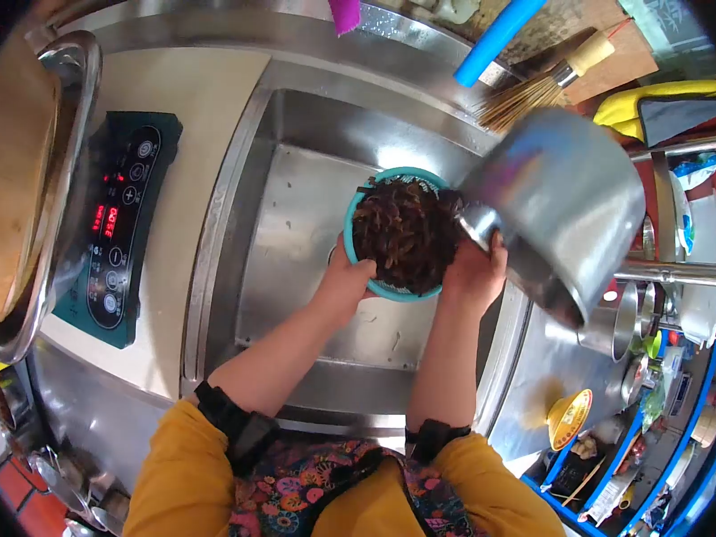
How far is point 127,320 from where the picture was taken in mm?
255

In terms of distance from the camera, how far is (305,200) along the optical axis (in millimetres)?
623

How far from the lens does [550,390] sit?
1.759ft

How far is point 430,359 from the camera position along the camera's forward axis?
0.33 m

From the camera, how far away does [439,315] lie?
339 millimetres

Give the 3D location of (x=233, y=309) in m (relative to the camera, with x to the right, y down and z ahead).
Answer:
(-0.269, 0.090, 0.552)

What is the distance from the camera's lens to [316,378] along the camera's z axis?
60.8 cm

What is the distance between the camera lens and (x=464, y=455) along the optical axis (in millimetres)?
252

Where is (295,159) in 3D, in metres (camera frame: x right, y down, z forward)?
(-0.149, -0.259, 0.607)

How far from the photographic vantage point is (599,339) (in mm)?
473

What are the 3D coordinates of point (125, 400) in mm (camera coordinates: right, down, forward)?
(-617, 351, 468)

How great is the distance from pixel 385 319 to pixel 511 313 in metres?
0.47

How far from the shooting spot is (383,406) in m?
0.68
